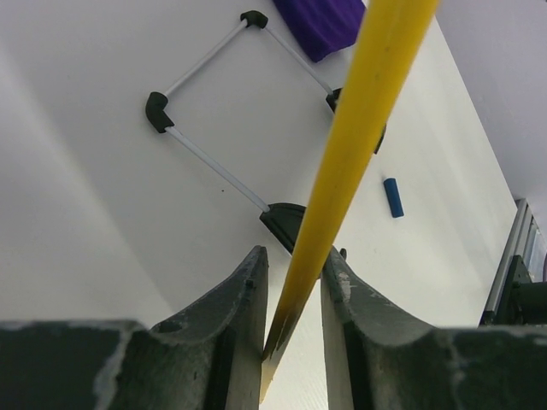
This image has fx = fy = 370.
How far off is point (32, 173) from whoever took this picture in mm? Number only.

181

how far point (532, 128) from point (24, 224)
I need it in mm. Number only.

824

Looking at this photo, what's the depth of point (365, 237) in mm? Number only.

340

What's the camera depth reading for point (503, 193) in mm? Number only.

668

